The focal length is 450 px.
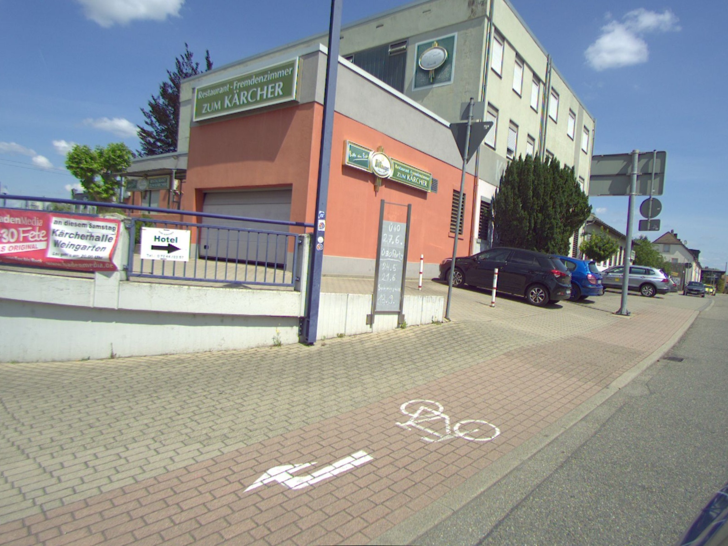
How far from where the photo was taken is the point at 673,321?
12108 millimetres

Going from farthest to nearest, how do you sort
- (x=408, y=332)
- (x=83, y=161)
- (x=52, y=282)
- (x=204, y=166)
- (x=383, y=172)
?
(x=83, y=161) → (x=204, y=166) → (x=383, y=172) → (x=408, y=332) → (x=52, y=282)

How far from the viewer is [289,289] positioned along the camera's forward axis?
659 centimetres

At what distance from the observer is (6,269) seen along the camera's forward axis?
19.7 ft

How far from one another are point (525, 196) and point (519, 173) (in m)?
1.00

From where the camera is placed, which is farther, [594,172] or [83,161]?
[83,161]

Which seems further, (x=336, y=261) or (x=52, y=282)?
(x=336, y=261)

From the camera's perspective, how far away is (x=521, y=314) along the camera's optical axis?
34.3 ft

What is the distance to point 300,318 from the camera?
6603 millimetres

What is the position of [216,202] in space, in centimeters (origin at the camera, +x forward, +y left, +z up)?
(1369, 447, 206)

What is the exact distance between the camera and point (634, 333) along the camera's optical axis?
988cm

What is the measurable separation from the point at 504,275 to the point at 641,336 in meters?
4.21

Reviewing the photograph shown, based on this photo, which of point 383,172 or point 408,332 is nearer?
point 408,332

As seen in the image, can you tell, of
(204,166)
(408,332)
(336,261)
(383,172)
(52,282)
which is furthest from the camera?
(204,166)

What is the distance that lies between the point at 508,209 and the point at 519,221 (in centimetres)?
63

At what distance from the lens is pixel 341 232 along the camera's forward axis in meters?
11.8

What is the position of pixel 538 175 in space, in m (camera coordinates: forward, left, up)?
(17.86, -6.93, 3.72)

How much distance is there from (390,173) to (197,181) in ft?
19.4

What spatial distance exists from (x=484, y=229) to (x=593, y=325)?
871 centimetres

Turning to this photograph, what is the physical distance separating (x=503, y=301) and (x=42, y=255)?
1002cm

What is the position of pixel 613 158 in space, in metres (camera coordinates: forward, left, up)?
(13.87, -7.71, 3.41)

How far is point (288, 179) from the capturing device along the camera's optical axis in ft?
36.6

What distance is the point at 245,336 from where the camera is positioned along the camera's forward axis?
630cm
